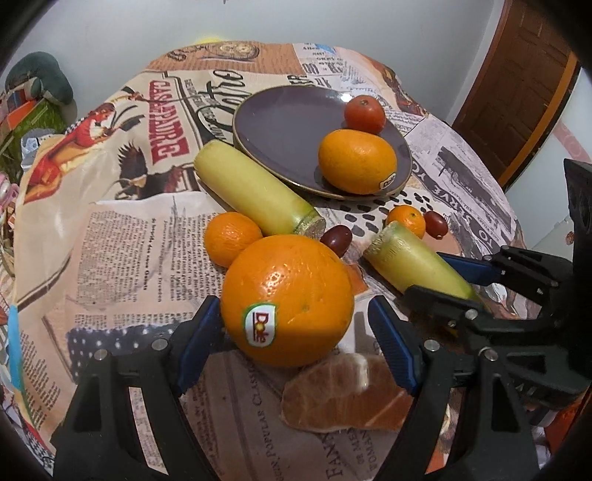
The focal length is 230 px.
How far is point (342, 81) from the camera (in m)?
0.368
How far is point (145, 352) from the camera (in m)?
0.061
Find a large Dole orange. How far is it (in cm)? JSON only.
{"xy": [287, 300], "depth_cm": 8.5}
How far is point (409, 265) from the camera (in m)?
0.128
